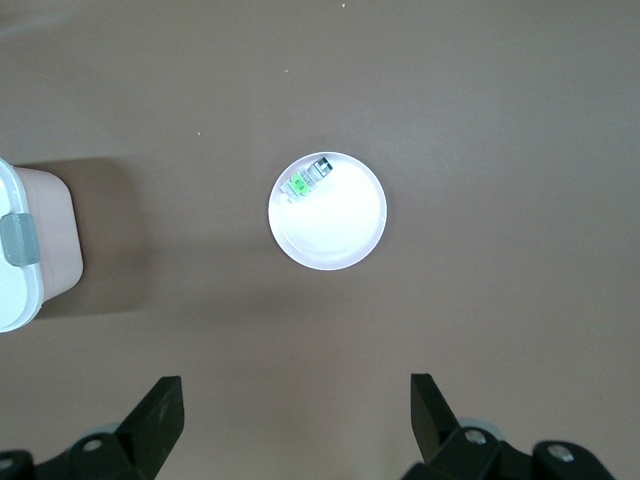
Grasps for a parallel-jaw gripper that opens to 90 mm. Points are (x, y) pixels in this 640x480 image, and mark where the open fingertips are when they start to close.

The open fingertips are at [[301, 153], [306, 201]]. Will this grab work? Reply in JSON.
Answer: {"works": true}

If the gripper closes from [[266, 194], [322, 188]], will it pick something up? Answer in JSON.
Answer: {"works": true}

